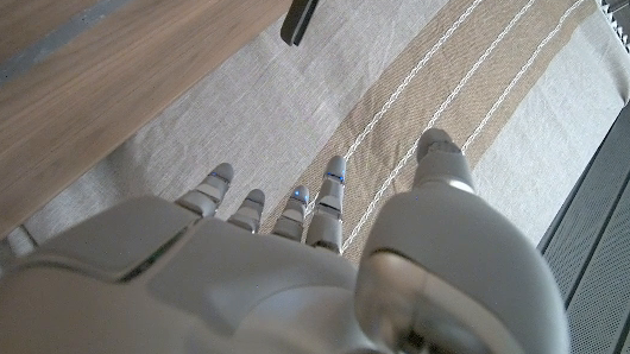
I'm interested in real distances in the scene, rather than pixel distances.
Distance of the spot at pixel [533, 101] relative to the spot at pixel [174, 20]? 86.8 cm
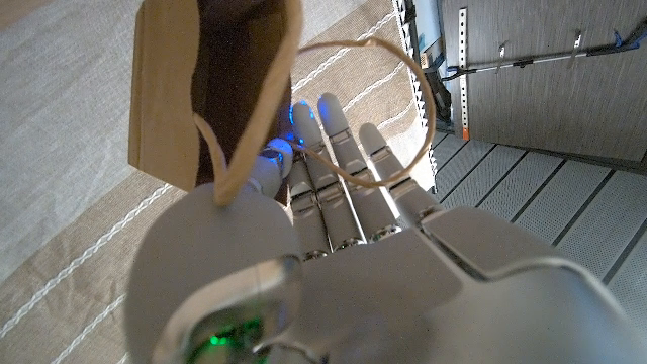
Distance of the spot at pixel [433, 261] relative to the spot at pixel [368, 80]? 57.9 cm
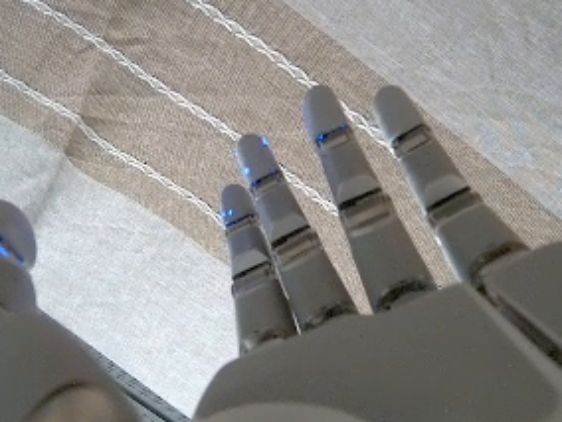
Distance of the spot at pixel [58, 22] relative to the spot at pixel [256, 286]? 57.4 cm
